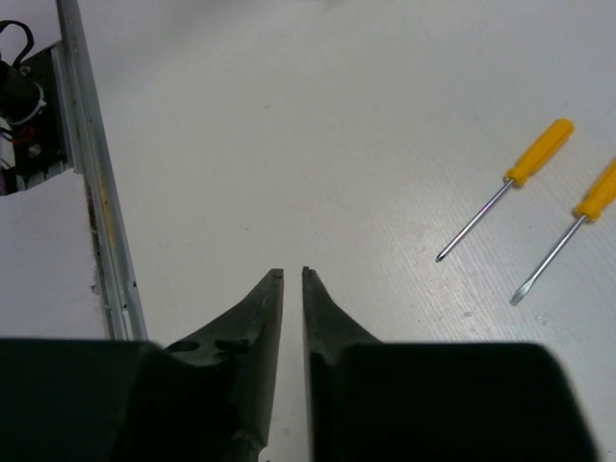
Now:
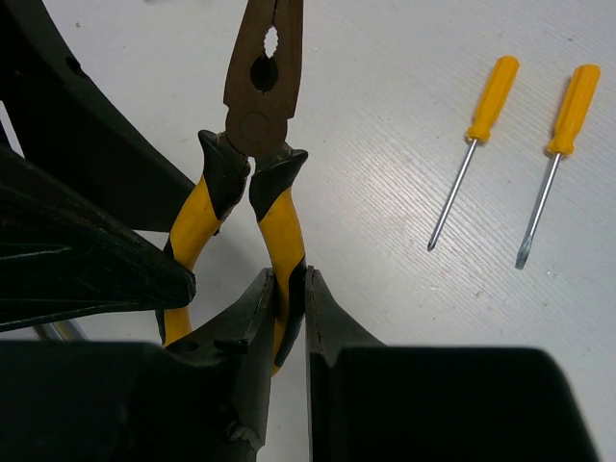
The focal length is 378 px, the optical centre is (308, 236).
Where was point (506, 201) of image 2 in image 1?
[522, 242]
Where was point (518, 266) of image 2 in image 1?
[512, 302]
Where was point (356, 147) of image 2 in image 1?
[406, 156]
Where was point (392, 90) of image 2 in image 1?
[454, 120]
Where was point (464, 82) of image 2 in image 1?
[520, 132]
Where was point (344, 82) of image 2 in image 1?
[416, 101]
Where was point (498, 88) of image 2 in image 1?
[547, 143]
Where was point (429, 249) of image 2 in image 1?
[437, 260]
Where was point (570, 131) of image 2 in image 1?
[601, 198]
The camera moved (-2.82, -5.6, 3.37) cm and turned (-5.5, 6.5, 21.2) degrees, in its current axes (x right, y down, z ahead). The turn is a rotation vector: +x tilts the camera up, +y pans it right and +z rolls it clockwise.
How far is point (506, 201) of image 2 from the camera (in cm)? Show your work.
Same point in image 1: (522, 242)
Lens distortion: small
With the camera's turn undone = (522, 242) rotated by (5.5, -6.5, -21.2) degrees = (454, 140)
Shift in y = 140 - 201 = -61 px
Pixels from centre = 140 - 236 = -96 px
Depth = (focal length * move down - pixels from centre * move ahead) / shift = (378 * (-5.6) - (-96) * 3.37) / (-61) = (-2116.8 - (-323.52)) / (-61) = -1793.28 / (-61) = 29.4 cm
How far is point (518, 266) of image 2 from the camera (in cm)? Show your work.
Same point in image 1: (512, 302)
Lens distortion: small
With the camera's turn undone = (512, 302) rotated by (5.5, -6.5, -21.2) degrees = (463, 197)
Shift in y = 197 - 266 = -69 px
Pixels from centre = 197 - 236 = -39 px
Depth = (focal length * move down - pixels from centre * move ahead) / shift = (378 * (-5.6) - (-39) * 3.37) / (-69) = (-2116.8 - (-131.43)) / (-69) = -1985.37 / (-69) = 28.8 cm
